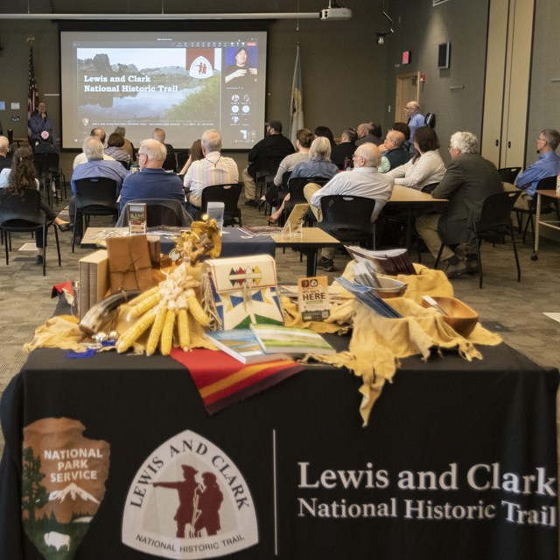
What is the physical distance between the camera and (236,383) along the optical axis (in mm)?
2166

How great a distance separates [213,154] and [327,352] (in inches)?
195

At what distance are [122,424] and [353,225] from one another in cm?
442

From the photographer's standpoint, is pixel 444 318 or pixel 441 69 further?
pixel 441 69

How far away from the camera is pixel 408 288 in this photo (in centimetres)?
277

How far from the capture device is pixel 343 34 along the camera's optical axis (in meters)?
15.4

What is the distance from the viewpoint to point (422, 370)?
220cm

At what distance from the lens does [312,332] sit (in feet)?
8.10

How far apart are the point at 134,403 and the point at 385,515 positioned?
764 mm

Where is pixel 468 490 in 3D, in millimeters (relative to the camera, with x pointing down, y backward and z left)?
(587, -2244, -526)

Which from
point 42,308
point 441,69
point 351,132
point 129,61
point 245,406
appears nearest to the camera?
point 245,406

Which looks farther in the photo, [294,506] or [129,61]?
[129,61]

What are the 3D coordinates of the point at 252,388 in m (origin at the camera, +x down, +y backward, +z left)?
(0.29, -2.17, 0.07)

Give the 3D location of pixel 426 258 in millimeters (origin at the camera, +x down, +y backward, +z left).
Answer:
(-209, -7852, -1430)

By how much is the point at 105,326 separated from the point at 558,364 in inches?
117

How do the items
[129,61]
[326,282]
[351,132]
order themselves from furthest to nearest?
1. [129,61]
2. [351,132]
3. [326,282]

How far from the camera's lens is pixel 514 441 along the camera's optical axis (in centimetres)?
222

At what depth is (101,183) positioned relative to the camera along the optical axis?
749 centimetres

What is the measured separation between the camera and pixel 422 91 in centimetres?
1342

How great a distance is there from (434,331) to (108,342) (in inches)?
37.4

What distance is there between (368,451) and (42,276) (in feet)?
16.7

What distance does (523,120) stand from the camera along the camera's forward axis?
9.80 metres

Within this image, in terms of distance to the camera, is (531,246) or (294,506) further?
(531,246)
